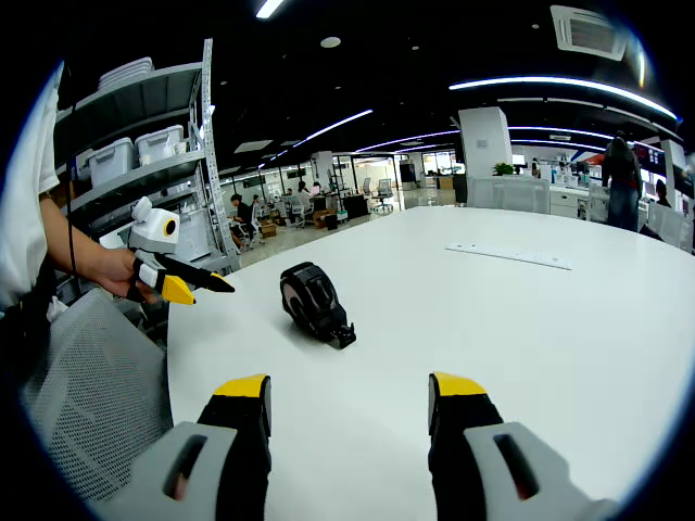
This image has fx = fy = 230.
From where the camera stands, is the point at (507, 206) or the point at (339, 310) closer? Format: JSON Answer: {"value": "point at (339, 310)"}
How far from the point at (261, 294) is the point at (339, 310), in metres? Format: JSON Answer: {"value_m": 0.231}
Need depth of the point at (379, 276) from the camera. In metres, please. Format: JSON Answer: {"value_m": 0.416}
